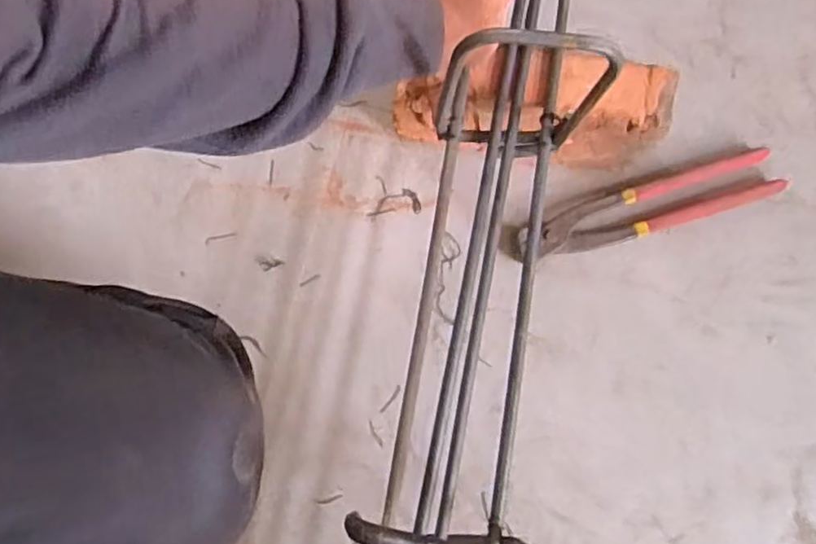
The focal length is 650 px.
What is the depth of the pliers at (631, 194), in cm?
51.6
